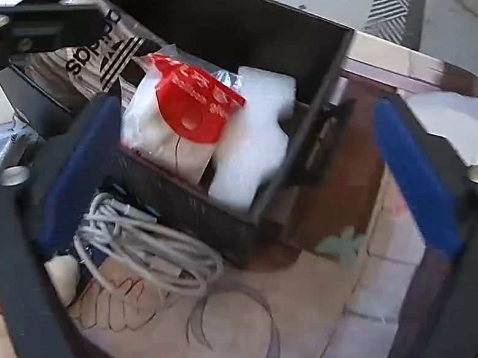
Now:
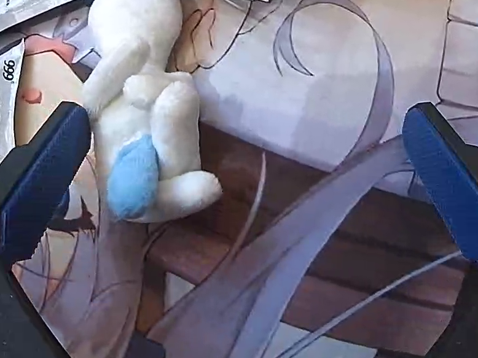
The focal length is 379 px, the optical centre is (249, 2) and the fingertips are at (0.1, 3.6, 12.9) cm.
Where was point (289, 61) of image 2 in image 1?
[196, 336]
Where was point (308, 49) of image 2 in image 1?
[213, 329]
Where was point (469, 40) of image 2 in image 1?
[356, 331]
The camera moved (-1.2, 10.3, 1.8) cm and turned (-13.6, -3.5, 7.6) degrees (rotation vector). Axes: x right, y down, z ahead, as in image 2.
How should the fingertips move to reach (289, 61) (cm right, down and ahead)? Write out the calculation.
Match in image 1: (196, 336)
Lens distortion: too large to triangulate
Estimated depth ≈ 14.0 cm
Right of the camera = (x − centre x) × depth / focal length = (289 − 249) × 14.0 / 379 = 1.5 cm
Down from the camera = (y − centre y) × depth / focal length = (61 − 2) × 14.0 / 379 = 2.2 cm
Offset = (right, down, depth) − fingertips = (1.5, 2.2, 14.0) − (0.1, 3.6, 12.9) = (1.4, -1.4, 1.1) cm
Between the fingers? maybe
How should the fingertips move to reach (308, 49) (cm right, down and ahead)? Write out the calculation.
Match in image 1: (213, 329)
Lens distortion: too large to triangulate
Estimated depth ≈ 14.3 cm
Right of the camera = (x − centre x) × depth / focal length = (308 − 249) × 14.3 / 379 = 2.2 cm
Down from the camera = (y − centre y) × depth / focal length = (49 − 2) × 14.3 / 379 = 1.8 cm
Offset = (right, down, depth) − fingertips = (2.2, 1.8, 14.3) − (0.1, 3.6, 12.9) = (2.1, -1.8, 1.4) cm
Between the fingers? no
